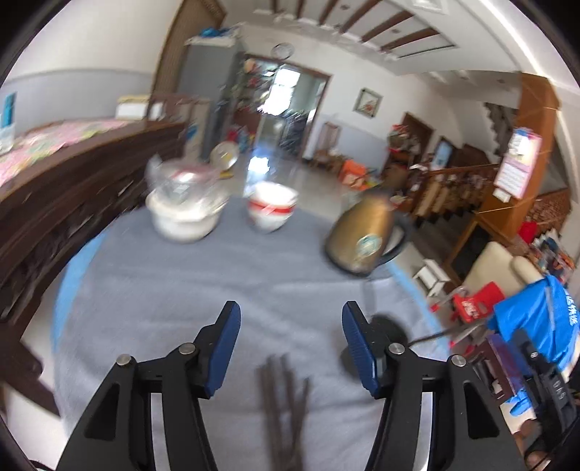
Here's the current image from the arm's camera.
Question: Depth reading at the spot at pixel (256,301)? Answer in metres. No need to be exact.
Answer: 0.4

Question: Depth reading at the spot at pixel (401,140)? Answer in metres. No need to be exact.
Answer: 4.2

Question: Depth reading at the spot at pixel (105,180)? Answer in metres. No need to be exact.
Answer: 0.4

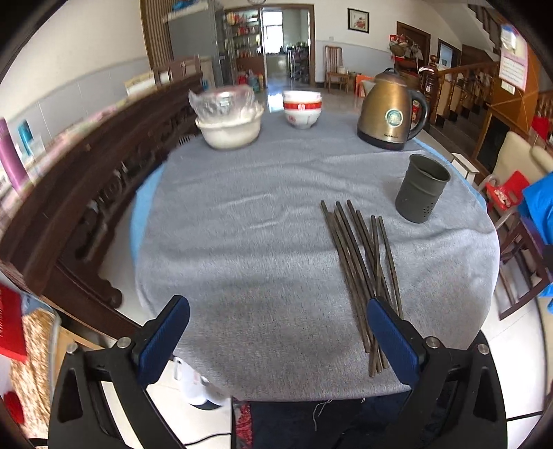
Question: Depth reading at the spot at pixel (327,101)? Answer in metres. No need to be exact.
Answer: 2.8

Question: Depth reading at the spot at pixel (204,156)? Answer in metres. No need to be exact.
Answer: 0.5

Question: Depth reading at the spot at pixel (200,179)? Answer in metres. No need to be exact.
Answer: 0.4

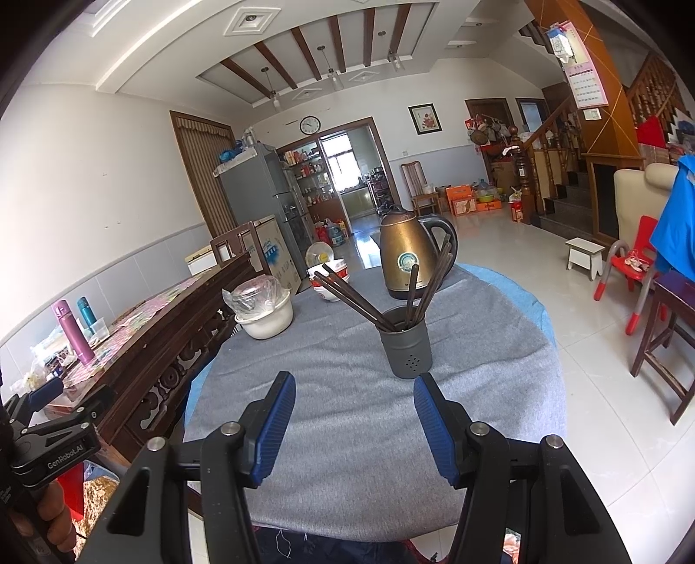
Question: Depth reading at the spot at pixel (136,213)? Answer in metres. No need to be exact.
Answer: 1.5

Question: Depth reading at the spot at pixel (233,132)? Answer in metres. No need to be exact.
Answer: 3.3

Question: Depth reading at the spot at pixel (357,202)? Answer in metres. No need to be exact.
Answer: 4.9

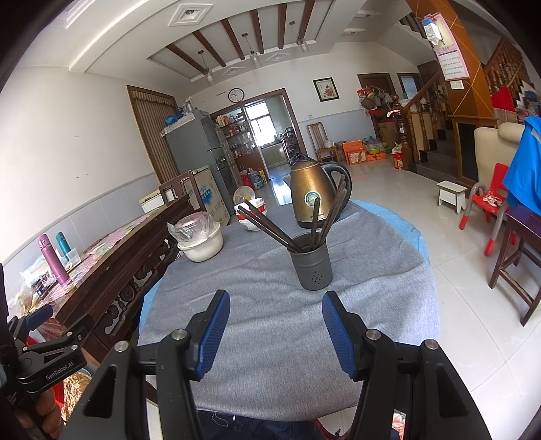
Question: Depth reading at the spot at pixel (388,166)? Answer in metres. No need to be exact.
Answer: 3.1

Question: Depth reading at the spot at pixel (250,193)? Answer in metres. No need to be exact.
Answer: 2.9

Question: Depth reading at the spot at pixel (255,356)? Answer in metres. No need to be exact.
Answer: 0.3

